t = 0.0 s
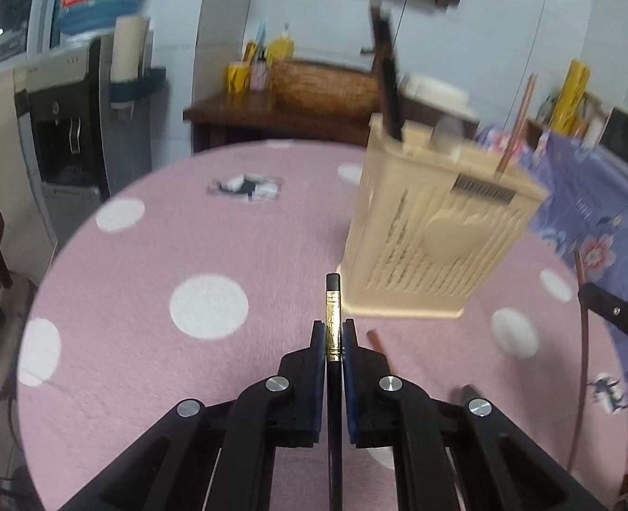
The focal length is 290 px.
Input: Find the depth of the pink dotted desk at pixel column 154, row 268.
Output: 25.4cm
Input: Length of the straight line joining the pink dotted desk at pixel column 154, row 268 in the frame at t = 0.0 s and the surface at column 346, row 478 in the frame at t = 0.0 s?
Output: 24.5cm
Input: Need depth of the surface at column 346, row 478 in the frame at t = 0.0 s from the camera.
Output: 14.6cm
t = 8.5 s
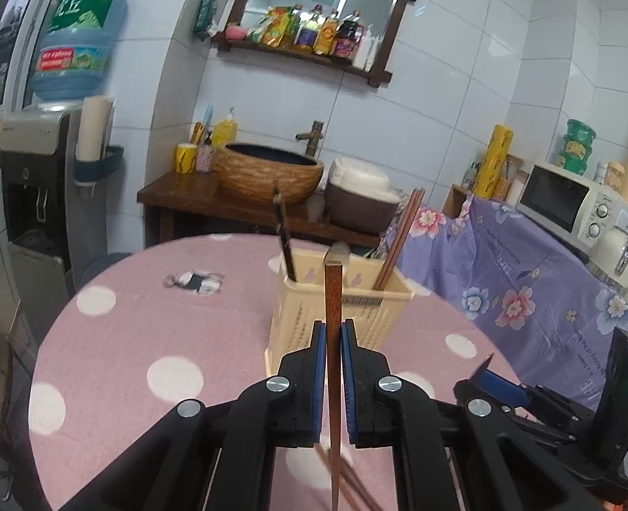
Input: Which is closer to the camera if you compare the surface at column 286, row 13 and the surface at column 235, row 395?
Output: The surface at column 235, row 395
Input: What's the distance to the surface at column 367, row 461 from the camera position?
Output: 25.4cm
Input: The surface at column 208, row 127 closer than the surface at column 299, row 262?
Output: No
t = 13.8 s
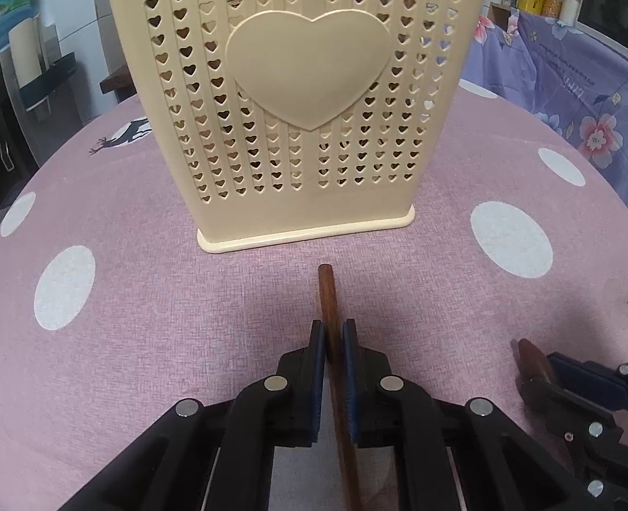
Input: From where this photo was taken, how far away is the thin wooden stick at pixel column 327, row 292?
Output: 13.8cm
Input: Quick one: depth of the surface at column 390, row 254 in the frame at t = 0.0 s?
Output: 20.7cm
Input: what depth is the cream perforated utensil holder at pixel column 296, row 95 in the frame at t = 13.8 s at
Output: 9.3cm
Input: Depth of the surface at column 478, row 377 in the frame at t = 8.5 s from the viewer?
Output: 20.6cm
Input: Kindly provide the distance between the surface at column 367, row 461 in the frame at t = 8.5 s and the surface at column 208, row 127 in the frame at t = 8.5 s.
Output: 124.8cm
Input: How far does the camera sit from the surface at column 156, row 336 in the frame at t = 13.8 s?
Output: 12.9cm
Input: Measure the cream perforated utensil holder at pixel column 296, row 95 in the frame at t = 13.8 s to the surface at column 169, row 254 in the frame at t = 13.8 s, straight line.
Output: 11.9cm
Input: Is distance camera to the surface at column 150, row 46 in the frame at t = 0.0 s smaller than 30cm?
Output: No
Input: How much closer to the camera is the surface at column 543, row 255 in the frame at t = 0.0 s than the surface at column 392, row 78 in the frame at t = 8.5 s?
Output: 66.4cm
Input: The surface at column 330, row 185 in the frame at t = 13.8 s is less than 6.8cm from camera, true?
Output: No
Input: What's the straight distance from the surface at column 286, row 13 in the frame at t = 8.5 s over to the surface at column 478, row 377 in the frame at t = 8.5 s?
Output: 126.2cm
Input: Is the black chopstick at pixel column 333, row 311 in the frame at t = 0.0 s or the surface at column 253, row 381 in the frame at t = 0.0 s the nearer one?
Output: The black chopstick at pixel column 333, row 311 in the frame at t = 0.0 s
